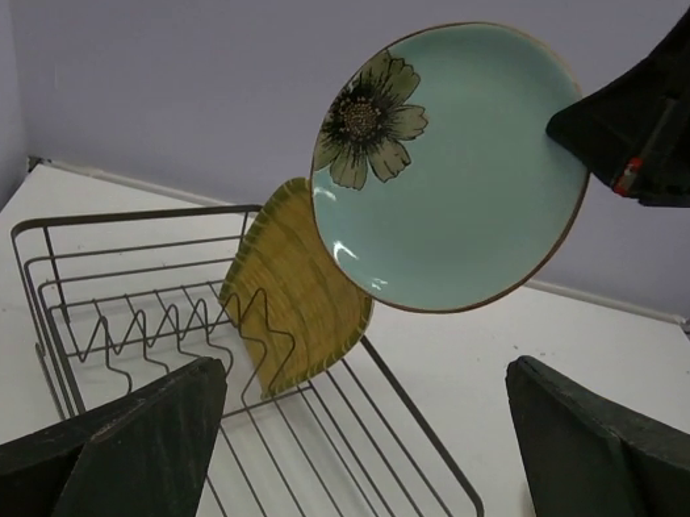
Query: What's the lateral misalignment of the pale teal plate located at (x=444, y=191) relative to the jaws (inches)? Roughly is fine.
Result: right by 2 inches
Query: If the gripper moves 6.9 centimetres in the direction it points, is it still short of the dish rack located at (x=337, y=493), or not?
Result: yes
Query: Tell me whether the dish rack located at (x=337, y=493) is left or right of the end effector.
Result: left
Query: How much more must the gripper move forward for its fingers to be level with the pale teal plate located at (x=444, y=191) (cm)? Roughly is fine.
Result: around 21 centimetres
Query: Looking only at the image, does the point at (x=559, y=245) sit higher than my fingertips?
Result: yes
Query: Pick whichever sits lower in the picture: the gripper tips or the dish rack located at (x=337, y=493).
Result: the dish rack located at (x=337, y=493)
